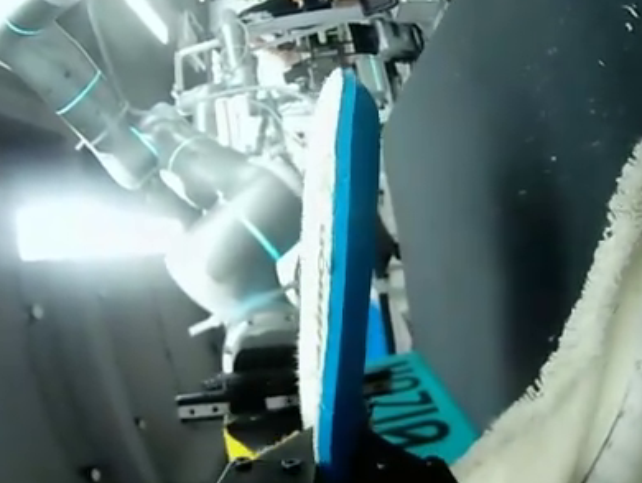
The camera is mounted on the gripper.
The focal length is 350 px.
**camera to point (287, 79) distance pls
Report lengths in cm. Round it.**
346 centimeters

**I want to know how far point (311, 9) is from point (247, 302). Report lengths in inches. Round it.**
84 inches

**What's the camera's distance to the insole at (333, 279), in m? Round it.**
0.08 meters

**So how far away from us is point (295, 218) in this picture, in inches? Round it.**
14 inches

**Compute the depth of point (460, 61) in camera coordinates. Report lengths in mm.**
233 millimeters

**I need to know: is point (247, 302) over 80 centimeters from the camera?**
nope

